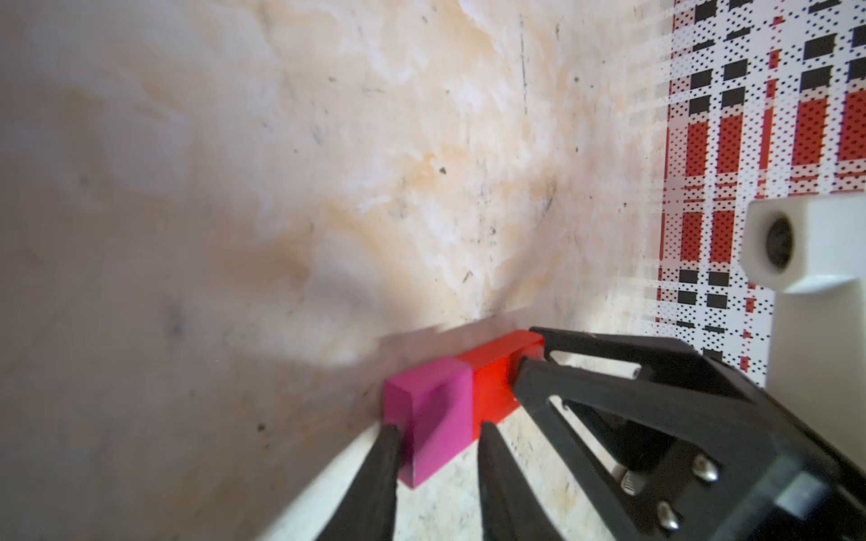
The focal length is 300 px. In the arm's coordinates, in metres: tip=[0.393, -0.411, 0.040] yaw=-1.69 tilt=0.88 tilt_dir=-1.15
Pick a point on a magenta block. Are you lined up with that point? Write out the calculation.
Magenta block: at (431, 402)
Going straight down, the gripper lands at: (423, 431)
Gap right in the image: about 0.003 m
Gap up in the image: about 0.008 m
Image right, in the arm's axes = (cos(yaw), sin(yaw)) = (cos(-1.69), sin(-1.69)) = (-0.119, -0.993)
Image up, in the arm's axes = (-sin(yaw), cos(yaw)) = (0.993, -0.119)
Move = gap right * image right + gap up * image up = 0.003 * (-0.119, -0.993) + 0.008 * (0.993, -0.119) = (0.008, -0.004) m
Target = tip + move = (0.393, -0.411) + (0.008, -0.004) = (0.401, -0.415) m
Distance to move = sqrt(0.008^2 + (-0.004)^2) = 0.009 m
Lined up (within 0.02 m)? 0.009 < 0.02, so yes
